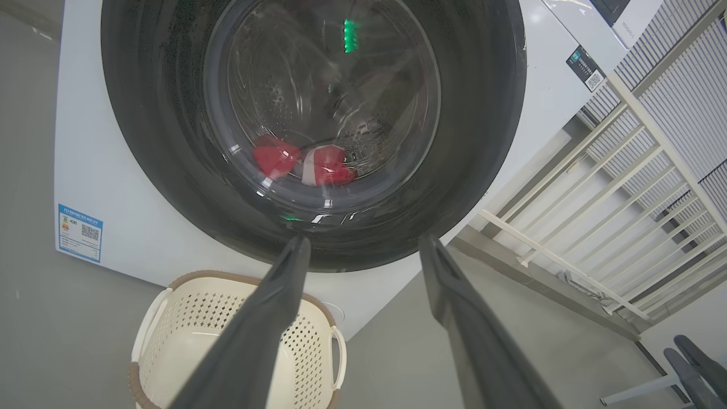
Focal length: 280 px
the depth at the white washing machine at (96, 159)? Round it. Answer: 37 cm
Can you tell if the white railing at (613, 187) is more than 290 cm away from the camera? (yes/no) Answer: no
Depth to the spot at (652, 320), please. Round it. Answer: 192 cm
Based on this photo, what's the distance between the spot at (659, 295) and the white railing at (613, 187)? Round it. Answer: 114 cm
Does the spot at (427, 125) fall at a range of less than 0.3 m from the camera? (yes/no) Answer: no
